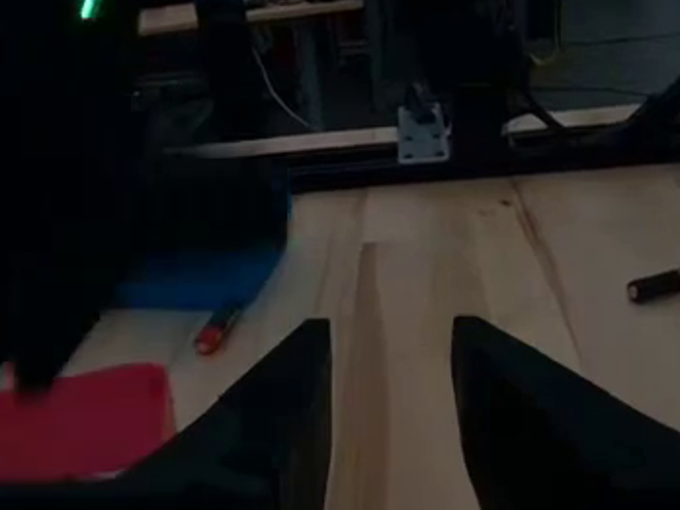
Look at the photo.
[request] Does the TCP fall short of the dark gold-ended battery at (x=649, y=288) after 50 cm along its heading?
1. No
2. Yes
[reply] 1. No
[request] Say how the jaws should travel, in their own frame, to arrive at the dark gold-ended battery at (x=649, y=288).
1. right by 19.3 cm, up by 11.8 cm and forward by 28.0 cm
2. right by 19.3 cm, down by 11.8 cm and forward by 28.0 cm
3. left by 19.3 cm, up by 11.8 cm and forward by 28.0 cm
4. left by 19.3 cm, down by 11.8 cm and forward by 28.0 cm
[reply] 2. right by 19.3 cm, down by 11.8 cm and forward by 28.0 cm
